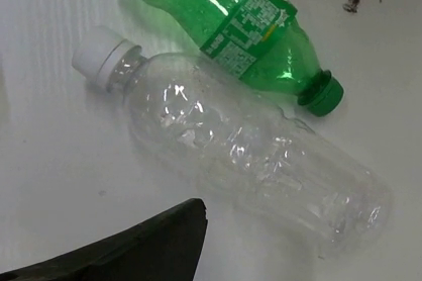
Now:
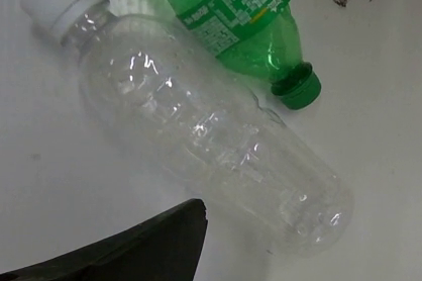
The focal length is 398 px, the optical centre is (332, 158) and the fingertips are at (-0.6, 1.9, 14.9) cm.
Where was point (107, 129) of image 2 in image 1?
[155, 159]
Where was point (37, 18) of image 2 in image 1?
[85, 72]
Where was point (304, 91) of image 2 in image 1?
[326, 97]
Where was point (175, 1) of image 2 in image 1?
[197, 37]
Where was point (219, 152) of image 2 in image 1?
[255, 165]
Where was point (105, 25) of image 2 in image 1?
[139, 67]
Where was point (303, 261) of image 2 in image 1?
[353, 262]
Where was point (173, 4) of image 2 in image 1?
[195, 39]
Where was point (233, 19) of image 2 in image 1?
[247, 41]
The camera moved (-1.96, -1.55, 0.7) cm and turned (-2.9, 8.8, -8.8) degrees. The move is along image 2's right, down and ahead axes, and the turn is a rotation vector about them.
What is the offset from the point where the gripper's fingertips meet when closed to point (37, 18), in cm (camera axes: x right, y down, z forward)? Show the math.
In image 1: (85, 72)
Lens distortion: small
Without the rotation = (85, 72) rotated by (2.9, -8.8, 8.8) degrees = (7, -8)
Parallax in x = 7 - 37 = -30 px
Pixels from centre = 7 - 332 = -325 px
Depth = (focal length × move right - pixels from centre × move ahead) / parallax = (398 × (-1.96) - (-325) × 0.7) / (-30) = (-780.08 - (-227.5)) / (-30) = -552.58 / (-30) = 18.4 cm
Right of the camera ≈ -13.8 cm
Down from the camera ≈ -6.6 cm
Offset = (right, down, depth) - fingertips = (-13.8, -6.6, 18.4) - (-0.6, 1.9, 14.9) = (-13.2, -8.5, 3.5) cm
Is that point where the fingertips would close? no
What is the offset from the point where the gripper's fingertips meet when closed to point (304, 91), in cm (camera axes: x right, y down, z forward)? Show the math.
In image 1: (326, 97)
Lens distortion: small
Without the rotation = (326, 97) rotated by (2.9, -8.8, 8.8) degrees = (275, 70)
Parallax in x = 275 - 304 = -29 px
Pixels from centre = 275 - 332 = -57 px
Depth = (focal length × move right - pixels from centre × move ahead) / parallax = (398 × (-1.96) - (-57) × 0.7) / (-29) = (-780.08 - (-39.9)) / (-29) = -740.18 / (-29) = 25.5 cm
Right of the camera = (x - centre x) × depth / focal length = (304 - 332) × 25.5 / 398 = -1.8 cm
Down from the camera = (y - centre y) × depth / focal length = (91 - 158) × 25.5 / 398 = -4.3 cm
Offset = (right, down, depth) - fingertips = (-1.8, -4.3, 25.5) - (-0.6, 1.9, 14.9) = (-1.2, -6.2, 10.6) cm
Is that point where the fingertips would close? no
